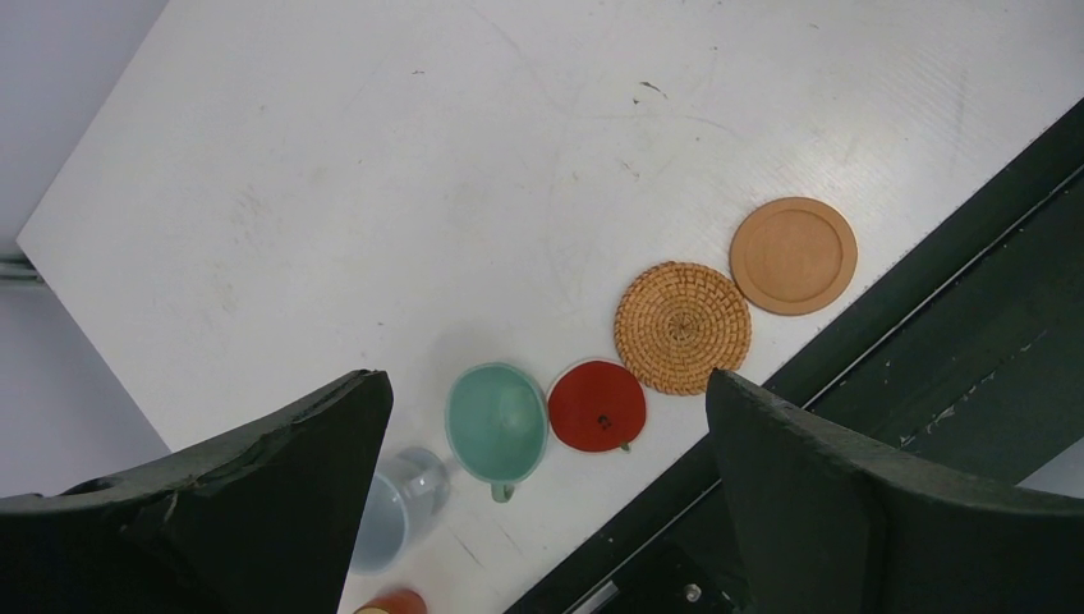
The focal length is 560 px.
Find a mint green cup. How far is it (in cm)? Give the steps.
Location: (495, 412)
Endpoints: (456, 380), (537, 464)
Apparent size = √((537 - 456)² + (464 - 380)²) = 117 px
Real size ≈ 9.3 cm
Depth = focal length × real size / apparent size = 560 × 9.3 / 117 = 44.5 cm
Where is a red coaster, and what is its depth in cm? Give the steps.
Location: (596, 395)
Endpoints: (549, 406), (644, 406)
Apparent size = 644 - 549 = 95 px
Real size ≈ 8.2 cm
Depth = focal length × real size / apparent size = 560 × 8.2 / 95 = 48.3 cm
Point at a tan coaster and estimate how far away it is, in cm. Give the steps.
Location: (683, 326)
Endpoints: (615, 328), (751, 328)
Apparent size = 751 - 615 = 136 px
Real size ≈ 10.6 cm
Depth = focal length × real size / apparent size = 560 × 10.6 / 136 = 43.6 cm
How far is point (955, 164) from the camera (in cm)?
39.4
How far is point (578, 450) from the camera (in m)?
0.479
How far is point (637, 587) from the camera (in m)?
0.466
